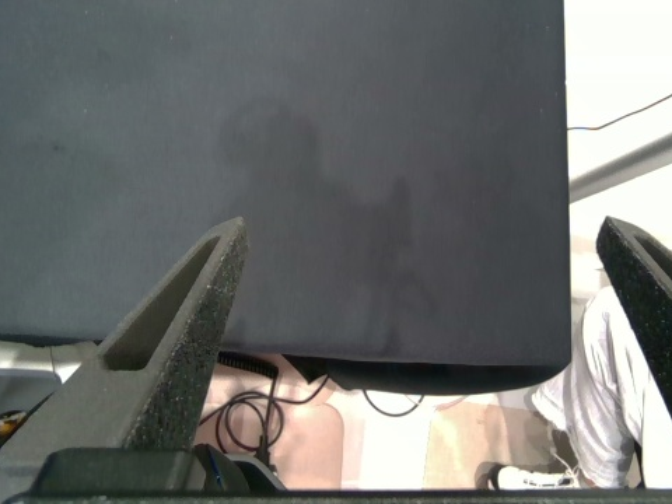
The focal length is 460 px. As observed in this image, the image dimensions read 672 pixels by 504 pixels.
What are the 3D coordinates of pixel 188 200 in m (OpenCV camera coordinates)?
(-0.091, -0.032, 0.294)

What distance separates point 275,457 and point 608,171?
2.937ft

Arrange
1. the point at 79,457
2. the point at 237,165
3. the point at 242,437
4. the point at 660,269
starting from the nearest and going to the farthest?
the point at 79,457
the point at 660,269
the point at 237,165
the point at 242,437

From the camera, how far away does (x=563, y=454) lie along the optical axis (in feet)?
3.649

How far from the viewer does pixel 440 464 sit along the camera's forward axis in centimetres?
106.7

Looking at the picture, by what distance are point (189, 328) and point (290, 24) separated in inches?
11.74

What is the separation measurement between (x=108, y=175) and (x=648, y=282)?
0.942 ft

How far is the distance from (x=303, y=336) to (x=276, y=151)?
124 mm

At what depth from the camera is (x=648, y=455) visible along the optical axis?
2.349 ft

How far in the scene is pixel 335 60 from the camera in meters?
0.332

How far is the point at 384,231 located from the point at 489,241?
8.3cm

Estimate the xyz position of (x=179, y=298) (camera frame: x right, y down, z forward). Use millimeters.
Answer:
(-33, 10, 99)

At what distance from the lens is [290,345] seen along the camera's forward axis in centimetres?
29.4

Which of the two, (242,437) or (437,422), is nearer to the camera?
(242,437)

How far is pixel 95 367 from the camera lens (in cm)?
8.1

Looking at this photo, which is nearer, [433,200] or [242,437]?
[433,200]

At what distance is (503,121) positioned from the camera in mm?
353

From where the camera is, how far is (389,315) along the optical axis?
309 millimetres

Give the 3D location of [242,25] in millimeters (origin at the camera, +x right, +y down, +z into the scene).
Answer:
(-64, -157, 322)

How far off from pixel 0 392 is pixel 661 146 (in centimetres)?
109.5

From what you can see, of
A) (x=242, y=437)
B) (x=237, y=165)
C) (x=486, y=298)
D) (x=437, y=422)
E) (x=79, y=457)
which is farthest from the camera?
(x=437, y=422)

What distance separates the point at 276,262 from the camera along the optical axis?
0.984ft

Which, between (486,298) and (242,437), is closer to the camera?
(486,298)
